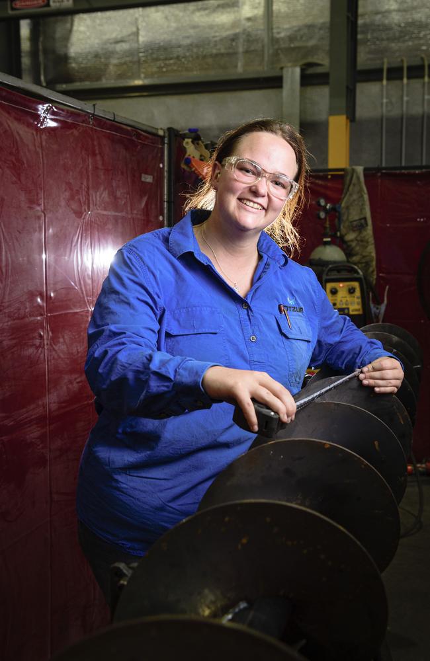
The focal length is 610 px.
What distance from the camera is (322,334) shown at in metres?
1.64

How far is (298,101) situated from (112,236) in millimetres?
4530

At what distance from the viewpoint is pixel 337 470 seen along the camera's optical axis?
0.98 m

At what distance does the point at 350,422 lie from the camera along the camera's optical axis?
49.4 inches

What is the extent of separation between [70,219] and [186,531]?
2.27 metres

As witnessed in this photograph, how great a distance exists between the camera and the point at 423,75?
6.72m

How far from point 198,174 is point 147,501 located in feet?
9.50

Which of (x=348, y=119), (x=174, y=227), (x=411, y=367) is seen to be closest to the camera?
(x=174, y=227)

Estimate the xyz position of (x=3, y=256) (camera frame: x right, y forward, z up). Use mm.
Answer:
(-811, 2322, 286)

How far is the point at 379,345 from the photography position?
1680mm

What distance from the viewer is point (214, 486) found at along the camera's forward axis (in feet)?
3.16

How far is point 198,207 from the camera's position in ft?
5.16

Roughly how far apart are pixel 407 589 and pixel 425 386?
5.96ft

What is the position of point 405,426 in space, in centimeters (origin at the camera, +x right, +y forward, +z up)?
(48, 153, -24)

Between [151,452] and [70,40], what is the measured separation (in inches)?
298

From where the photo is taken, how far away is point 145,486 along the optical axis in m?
1.20

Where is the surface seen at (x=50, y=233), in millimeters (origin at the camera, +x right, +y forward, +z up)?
(-709, 2611, 421)

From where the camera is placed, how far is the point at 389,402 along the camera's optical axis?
4.95 feet

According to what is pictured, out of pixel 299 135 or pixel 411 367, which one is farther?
pixel 411 367

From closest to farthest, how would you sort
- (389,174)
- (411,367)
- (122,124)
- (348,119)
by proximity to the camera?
(411,367)
(122,124)
(389,174)
(348,119)

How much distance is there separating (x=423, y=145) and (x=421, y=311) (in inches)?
121

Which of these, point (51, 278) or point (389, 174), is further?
point (389, 174)

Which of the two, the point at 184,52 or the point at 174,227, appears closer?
the point at 174,227
